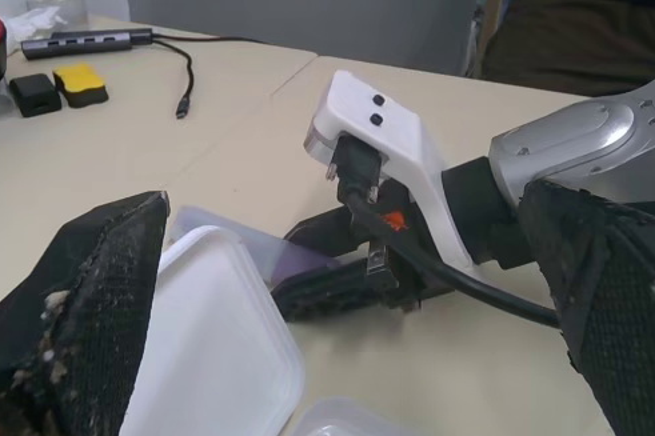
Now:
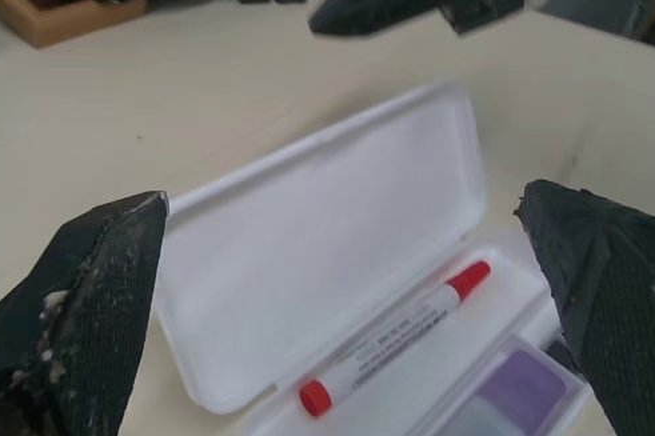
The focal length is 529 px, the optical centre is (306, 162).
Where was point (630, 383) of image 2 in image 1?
on the gripper
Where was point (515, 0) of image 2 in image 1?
moved
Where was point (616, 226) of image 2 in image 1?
on the gripper
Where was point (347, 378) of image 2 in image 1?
out of view
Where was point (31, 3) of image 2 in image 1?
out of view
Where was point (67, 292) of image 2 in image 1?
on the gripper
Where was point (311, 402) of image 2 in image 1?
out of view
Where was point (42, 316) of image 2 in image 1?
on the gripper
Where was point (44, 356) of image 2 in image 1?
on the gripper
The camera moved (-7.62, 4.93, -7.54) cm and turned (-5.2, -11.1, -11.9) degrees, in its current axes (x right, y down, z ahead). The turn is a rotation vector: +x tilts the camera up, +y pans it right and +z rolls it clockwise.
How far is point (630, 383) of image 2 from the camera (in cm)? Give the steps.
Same point in image 1: it moves with the camera, so can't triangulate
Depth by eye ≈ 7.0 cm
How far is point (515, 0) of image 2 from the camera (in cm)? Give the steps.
Same point in image 1: it moved, so can't triangulate
Depth by eye ≈ 25.7 cm
